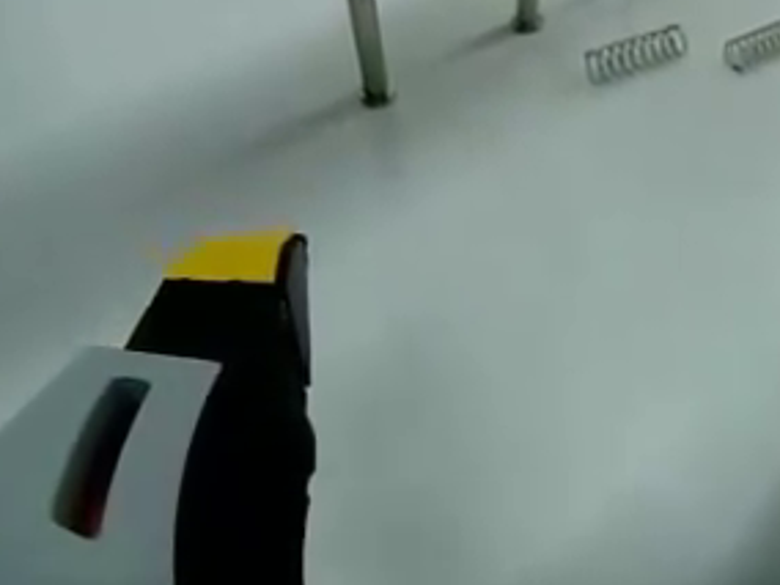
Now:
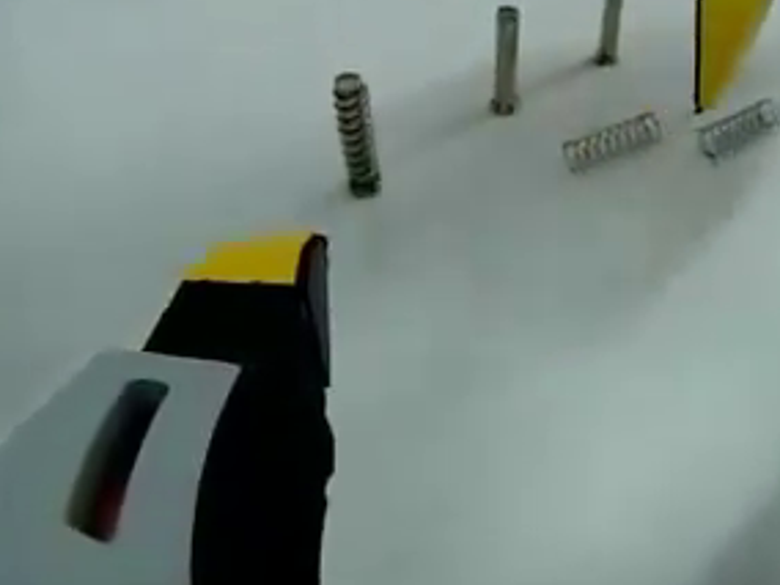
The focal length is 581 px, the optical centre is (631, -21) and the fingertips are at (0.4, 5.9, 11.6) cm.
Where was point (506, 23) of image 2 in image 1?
out of view
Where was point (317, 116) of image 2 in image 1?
[331, 39]
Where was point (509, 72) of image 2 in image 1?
out of view
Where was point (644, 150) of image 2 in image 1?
[668, 63]
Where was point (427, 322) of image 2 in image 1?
[434, 236]
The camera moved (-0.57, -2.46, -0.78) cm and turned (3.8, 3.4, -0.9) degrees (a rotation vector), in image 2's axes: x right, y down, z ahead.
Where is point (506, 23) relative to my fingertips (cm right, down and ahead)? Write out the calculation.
Same point in image 1: out of view, so can't triangulate
Depth by eye ≈ 27.2 cm
Right of the camera ≈ -6.0 cm
Down from the camera ≈ 2.1 cm
From the fingertips = (right, down, depth) − fingertips = (-6.0, 2.1, 27.2) − (0.4, 5.9, 11.6) = (-6.4, -3.8, 15.6) cm
Would the fingertips close on that exact spot? no
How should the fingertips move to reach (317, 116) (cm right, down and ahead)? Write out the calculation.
Same point in image 1: (331, 39)
Lens distortion: too large to triangulate
Depth by eye ≈ 26.3 cm
Right of the camera ≈ -16.3 cm
Down from the camera ≈ 7.1 cm
From the fingertips = (right, down, depth) − fingertips = (-16.3, 7.1, 26.3) − (0.4, 5.9, 11.6) = (-16.7, 1.2, 14.7) cm
Would the fingertips close on that exact spot? no
